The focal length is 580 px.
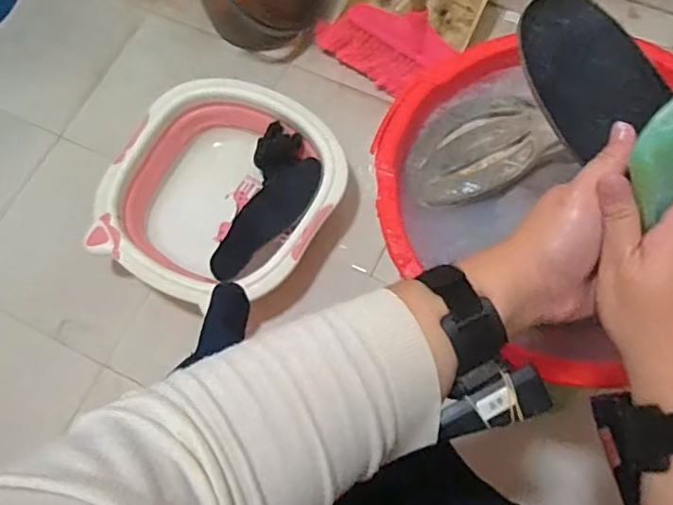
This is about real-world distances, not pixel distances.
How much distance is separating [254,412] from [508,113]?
16.52 inches

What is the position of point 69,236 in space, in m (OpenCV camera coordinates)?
(-0.483, -0.028, 1.042)

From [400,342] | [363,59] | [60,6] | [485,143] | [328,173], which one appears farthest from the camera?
[60,6]

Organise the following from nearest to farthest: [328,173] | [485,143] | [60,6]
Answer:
[485,143] → [328,173] → [60,6]

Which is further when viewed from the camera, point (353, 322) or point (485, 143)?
point (485, 143)

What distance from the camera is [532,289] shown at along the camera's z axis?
34.7 centimetres

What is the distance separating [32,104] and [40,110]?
0.70 inches

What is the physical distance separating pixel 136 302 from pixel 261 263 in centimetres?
22.6

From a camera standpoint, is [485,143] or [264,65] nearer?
[485,143]

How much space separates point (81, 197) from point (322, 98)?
47.8 cm

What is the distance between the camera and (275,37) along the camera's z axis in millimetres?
1014

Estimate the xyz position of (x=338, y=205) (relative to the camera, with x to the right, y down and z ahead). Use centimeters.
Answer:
(0.3, -6.9, 84.4)

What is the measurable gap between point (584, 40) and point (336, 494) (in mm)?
325

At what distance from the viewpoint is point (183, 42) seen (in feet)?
3.48

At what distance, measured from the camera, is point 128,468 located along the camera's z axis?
25.9 centimetres

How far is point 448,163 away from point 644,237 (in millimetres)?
272

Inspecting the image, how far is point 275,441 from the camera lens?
29.7 cm

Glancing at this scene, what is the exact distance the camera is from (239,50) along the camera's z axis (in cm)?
106.9

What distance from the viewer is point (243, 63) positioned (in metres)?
1.07

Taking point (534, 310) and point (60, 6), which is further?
point (60, 6)

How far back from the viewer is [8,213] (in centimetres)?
100.0

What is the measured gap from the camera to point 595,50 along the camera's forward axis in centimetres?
37.5

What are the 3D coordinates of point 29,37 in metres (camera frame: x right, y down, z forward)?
(-0.599, -0.420, 1.124)
